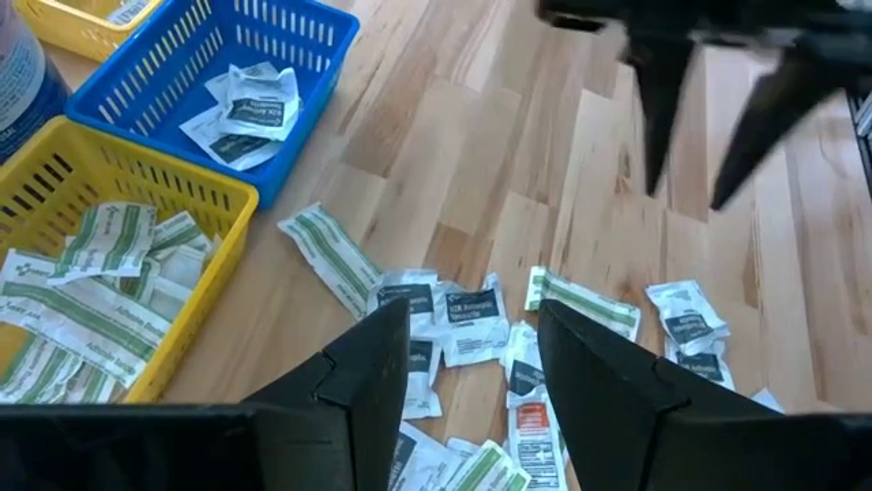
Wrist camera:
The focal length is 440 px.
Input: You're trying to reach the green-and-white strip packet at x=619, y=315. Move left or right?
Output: Right.
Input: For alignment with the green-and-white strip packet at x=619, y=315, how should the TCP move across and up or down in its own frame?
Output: Right by 0.118 m, then down by 0.097 m.
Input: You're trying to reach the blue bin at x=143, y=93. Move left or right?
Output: Left.
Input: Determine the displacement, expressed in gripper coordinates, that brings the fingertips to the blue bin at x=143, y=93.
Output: Left by 0.195 m, then up by 0.053 m, then forward by 0.191 m.
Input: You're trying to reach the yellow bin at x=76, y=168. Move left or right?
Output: Left.
